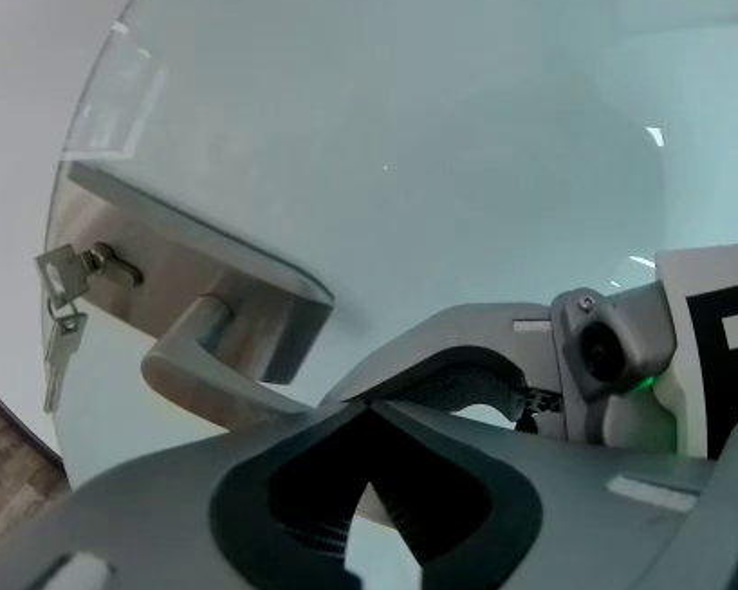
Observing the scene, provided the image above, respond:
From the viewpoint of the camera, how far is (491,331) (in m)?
0.11

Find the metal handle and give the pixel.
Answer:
[213, 367]

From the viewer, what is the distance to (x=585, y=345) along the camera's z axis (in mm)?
91

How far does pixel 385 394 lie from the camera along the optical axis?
0.366 ft

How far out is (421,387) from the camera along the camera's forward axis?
0.382 ft

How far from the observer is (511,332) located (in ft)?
0.34

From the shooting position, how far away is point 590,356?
89 millimetres
